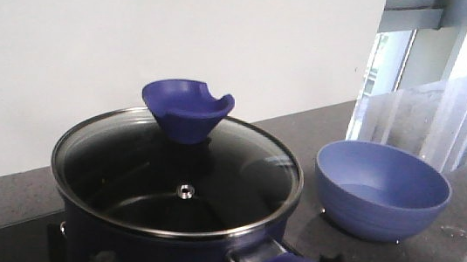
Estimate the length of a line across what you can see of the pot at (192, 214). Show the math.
Real size ~ 15.3 cm
Opposite edges: (67, 225), (301, 186)
Apparent size = sqrt((301 - 67)**2 + (225 - 186)**2) = 237 px
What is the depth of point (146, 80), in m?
0.554
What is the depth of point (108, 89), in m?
0.530
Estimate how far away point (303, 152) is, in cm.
65.0
